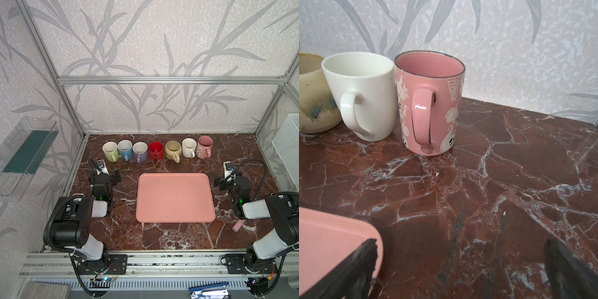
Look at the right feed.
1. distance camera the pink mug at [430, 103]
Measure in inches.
About 6.6in.
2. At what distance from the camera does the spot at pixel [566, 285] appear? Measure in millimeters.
About 75mm.
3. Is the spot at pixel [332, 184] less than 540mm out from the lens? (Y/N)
Y.
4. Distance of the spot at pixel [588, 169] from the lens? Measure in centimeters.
About 28.1cm.
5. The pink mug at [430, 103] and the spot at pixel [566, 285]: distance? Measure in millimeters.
About 156mm.
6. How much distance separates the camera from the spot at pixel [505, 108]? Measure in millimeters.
About 402mm.
